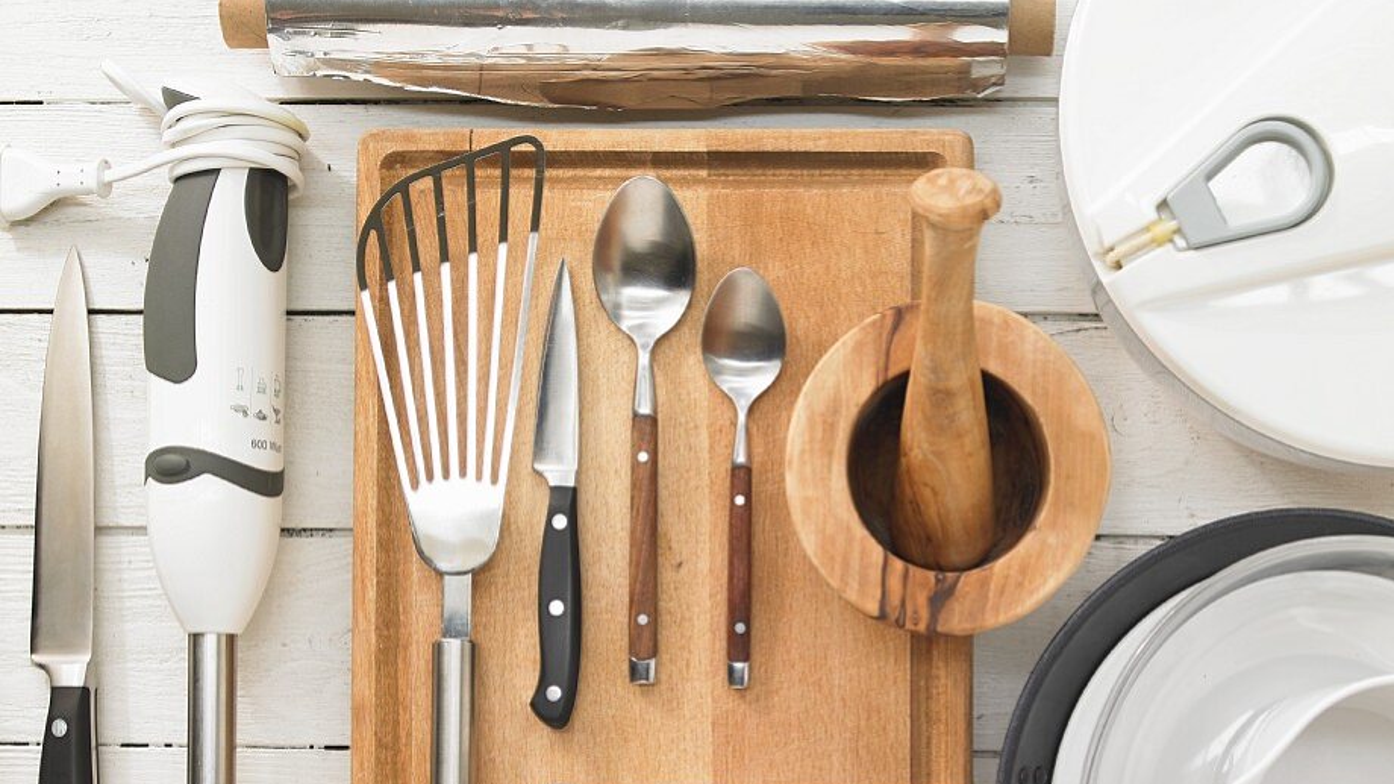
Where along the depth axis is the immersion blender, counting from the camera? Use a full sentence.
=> From where the picture was taken, the immersion blender is about 0.710 m away.
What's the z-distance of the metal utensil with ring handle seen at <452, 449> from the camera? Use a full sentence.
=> The distance between the lens and the metal utensil with ring handle seen at <452, 449> is 0.714 m.
